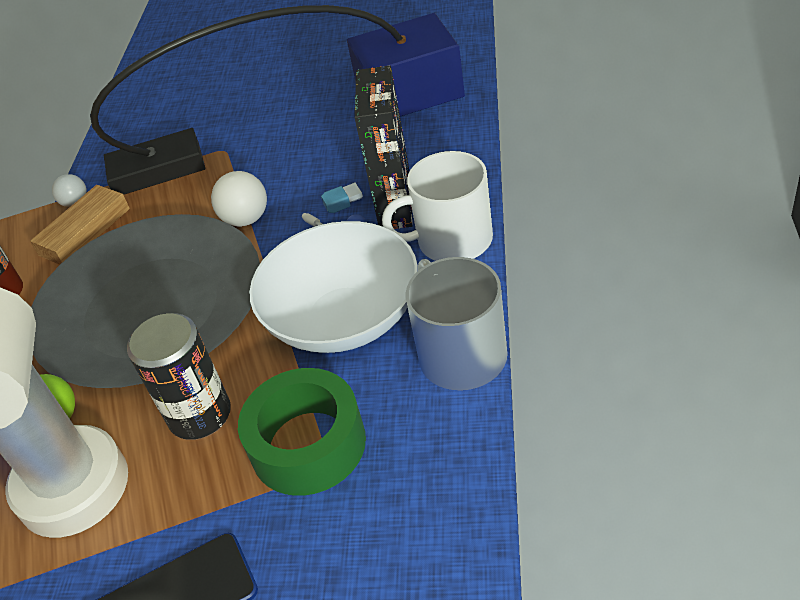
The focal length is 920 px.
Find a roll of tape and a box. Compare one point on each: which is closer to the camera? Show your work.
Roll of tape: pixel (290, 404), depth ≈ 89.7 cm
Box: pixel (382, 142), depth ≈ 99.5 cm
Compare the depths: 89.7 < 99.5
Closer to the camera: roll of tape
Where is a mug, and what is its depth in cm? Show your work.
Position in the image: (457, 301)
Opposite edges: (450, 257), (463, 389)
Span in the image = sqrt((463 - 450)^2 + (389 - 257)^2) = 133 px
Physical span ≈ 13.0 cm
Distance from the camera = focal length * physical span / span in the image = 920 * 13.0 / 133 = 89.9 cm
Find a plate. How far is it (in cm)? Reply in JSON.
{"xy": [139, 289], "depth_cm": 107.1}
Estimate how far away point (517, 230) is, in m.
2.192
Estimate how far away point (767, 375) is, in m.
1.800
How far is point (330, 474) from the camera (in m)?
0.836
